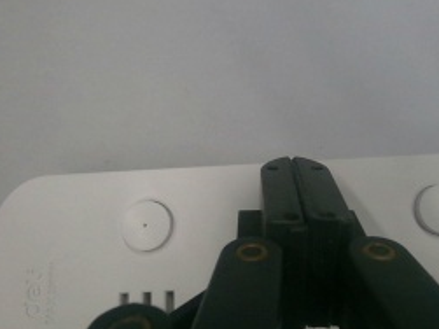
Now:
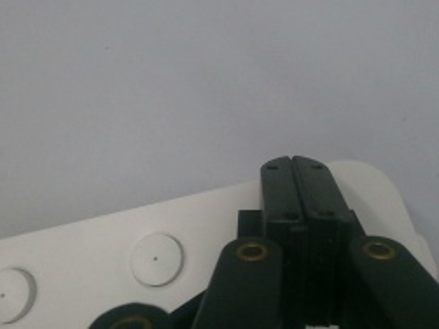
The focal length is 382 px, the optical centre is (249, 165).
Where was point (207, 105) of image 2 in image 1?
[437, 58]
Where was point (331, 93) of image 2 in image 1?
out of view
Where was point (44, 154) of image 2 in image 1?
[269, 81]
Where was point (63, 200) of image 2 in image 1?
[288, 130]
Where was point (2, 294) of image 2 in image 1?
hidden
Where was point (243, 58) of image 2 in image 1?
out of view
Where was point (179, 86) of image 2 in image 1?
[409, 32]
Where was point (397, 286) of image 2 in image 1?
on the gripper
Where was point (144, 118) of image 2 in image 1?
[371, 60]
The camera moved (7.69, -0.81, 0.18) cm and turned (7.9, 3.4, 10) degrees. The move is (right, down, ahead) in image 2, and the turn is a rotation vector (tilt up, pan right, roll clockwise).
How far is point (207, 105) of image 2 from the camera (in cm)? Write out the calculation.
Same point in image 1: (437, 58)
Lens distortion: small
With the camera's turn undone = (437, 58) rotated by (-7.9, -3.4, -10) degrees = (389, 88)
Shift in x = 389 - 207 = 182 px
Pixels from centre = 389 - 249 = 140 px
Depth = (focal length × move right - pixels from centre × move ahead) / shift = (382 × 7.69 - 140 × 0.18) / 182 = (2937.58 - 25.2) / 182 = 2912.38 / 182 = 16.0 cm
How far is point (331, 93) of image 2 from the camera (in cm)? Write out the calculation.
Same point in image 1: out of view, so can't triangulate
Estimated depth ≈ 16.0 cm
